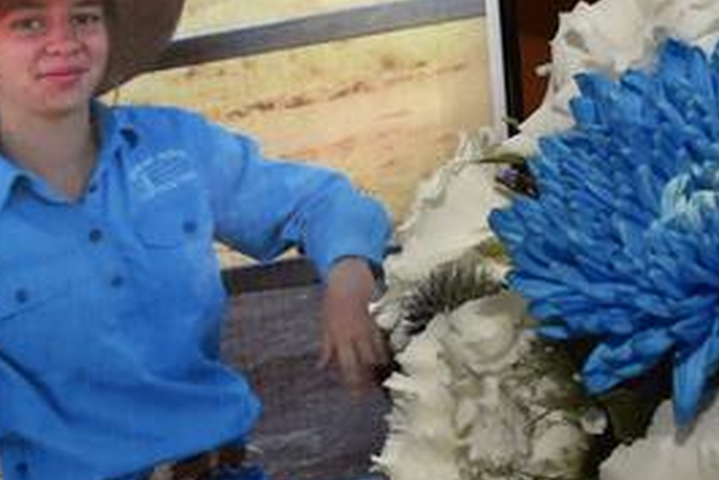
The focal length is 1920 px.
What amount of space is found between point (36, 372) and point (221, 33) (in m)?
0.16

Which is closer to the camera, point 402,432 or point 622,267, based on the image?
point 622,267

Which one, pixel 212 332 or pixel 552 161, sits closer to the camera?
pixel 552 161

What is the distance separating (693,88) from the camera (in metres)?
0.61

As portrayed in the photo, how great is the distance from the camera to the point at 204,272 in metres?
0.82

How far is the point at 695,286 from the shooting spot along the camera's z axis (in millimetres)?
580

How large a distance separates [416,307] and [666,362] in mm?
148

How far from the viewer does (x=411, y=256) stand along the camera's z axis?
2.33 ft

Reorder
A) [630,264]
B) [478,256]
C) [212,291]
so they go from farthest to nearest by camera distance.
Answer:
1. [212,291]
2. [478,256]
3. [630,264]

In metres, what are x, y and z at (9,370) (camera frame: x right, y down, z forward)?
(-0.14, 0.05, 0.80)

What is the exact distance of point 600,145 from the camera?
24.2 inches

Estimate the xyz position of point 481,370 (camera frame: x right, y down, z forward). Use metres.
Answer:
(0.04, 0.05, 0.67)

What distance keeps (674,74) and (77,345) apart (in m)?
0.30

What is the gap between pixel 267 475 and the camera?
846 mm

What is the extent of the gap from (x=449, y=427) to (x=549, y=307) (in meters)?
0.11

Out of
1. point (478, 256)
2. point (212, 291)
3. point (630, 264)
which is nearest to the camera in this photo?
point (630, 264)

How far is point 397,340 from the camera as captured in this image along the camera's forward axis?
752mm

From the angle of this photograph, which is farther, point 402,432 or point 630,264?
point 402,432

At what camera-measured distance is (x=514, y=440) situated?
0.66 metres

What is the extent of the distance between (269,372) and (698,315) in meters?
0.30

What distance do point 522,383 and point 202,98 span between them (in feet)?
0.76

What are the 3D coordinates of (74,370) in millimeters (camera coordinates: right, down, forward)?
(-116, 53, 804)

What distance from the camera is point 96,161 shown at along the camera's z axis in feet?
2.65
